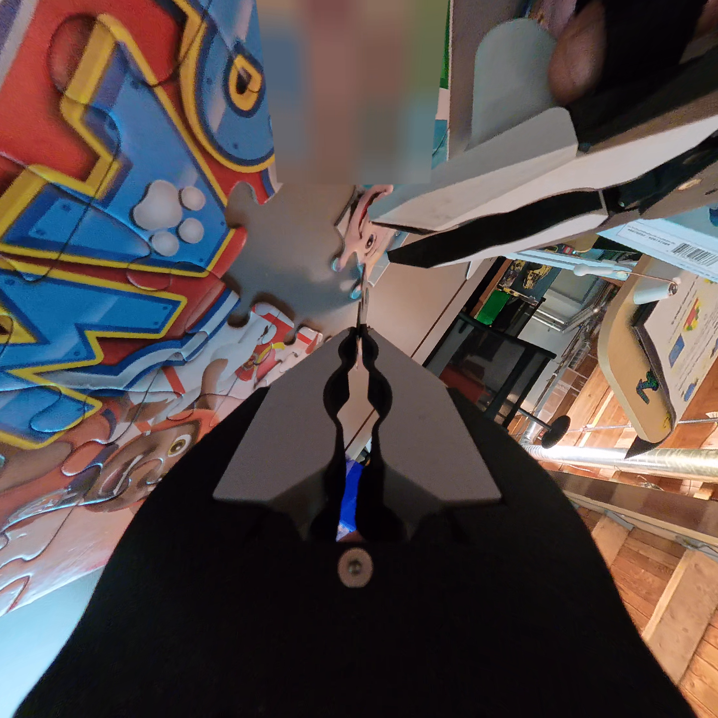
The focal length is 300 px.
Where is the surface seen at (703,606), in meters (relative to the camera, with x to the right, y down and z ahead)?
(2.751, 1.973, 2.402)

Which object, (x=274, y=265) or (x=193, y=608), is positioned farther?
(x=274, y=265)

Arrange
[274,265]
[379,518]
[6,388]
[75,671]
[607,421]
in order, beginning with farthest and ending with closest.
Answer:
[607,421] > [379,518] > [274,265] > [6,388] > [75,671]

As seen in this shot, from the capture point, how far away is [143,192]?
2.46 inches

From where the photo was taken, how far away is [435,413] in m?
0.085

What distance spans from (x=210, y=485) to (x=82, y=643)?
0.027 m

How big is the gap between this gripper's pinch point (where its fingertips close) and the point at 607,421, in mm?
6034

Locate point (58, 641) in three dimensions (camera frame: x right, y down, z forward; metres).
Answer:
(-0.125, 0.117, 0.125)

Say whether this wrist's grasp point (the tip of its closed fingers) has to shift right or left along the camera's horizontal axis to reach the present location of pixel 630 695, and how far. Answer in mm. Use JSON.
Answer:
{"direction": "right", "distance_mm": 34}

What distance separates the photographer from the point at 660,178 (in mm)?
123

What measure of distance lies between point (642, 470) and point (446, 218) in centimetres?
417.5

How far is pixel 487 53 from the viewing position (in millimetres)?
105

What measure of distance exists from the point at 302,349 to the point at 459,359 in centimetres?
141.4

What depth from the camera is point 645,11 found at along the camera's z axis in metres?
0.080

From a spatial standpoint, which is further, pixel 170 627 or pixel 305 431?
pixel 305 431

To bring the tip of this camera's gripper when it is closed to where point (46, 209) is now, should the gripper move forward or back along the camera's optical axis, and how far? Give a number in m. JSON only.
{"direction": "back", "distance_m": 0.100}

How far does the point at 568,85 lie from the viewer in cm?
9.2

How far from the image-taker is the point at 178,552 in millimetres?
55

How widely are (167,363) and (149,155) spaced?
5.5 centimetres

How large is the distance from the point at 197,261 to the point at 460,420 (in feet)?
0.274

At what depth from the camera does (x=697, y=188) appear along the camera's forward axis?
124mm

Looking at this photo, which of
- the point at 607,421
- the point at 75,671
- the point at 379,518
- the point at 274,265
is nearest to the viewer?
the point at 75,671

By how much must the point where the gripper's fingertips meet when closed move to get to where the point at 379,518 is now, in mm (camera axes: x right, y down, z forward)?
(16, 142, 88)

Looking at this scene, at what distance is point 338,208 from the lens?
0.118 meters

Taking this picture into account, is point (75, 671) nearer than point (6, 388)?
Yes

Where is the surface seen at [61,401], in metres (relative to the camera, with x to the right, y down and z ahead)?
(-0.072, 0.010, 0.072)

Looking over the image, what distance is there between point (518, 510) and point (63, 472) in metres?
0.117
